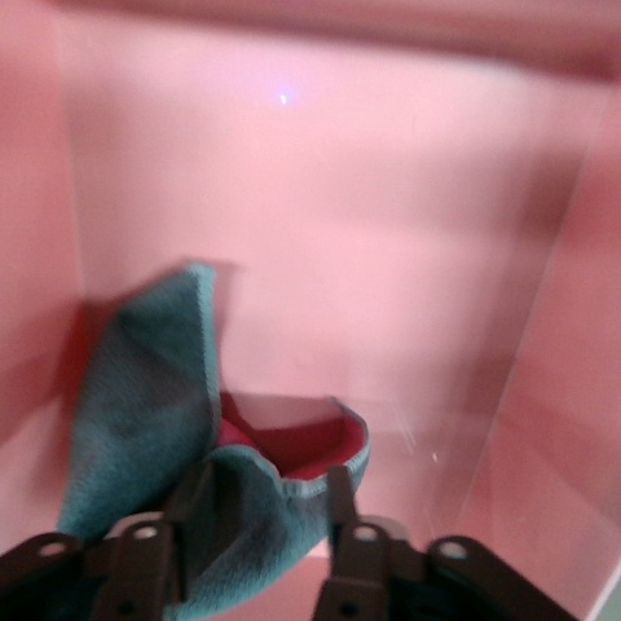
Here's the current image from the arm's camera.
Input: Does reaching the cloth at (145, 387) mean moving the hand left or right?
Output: Left.
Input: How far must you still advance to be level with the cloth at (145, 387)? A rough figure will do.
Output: 2 in.
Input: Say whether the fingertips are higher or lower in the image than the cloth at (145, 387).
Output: Lower.
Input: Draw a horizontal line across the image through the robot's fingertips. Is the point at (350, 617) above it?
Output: No.
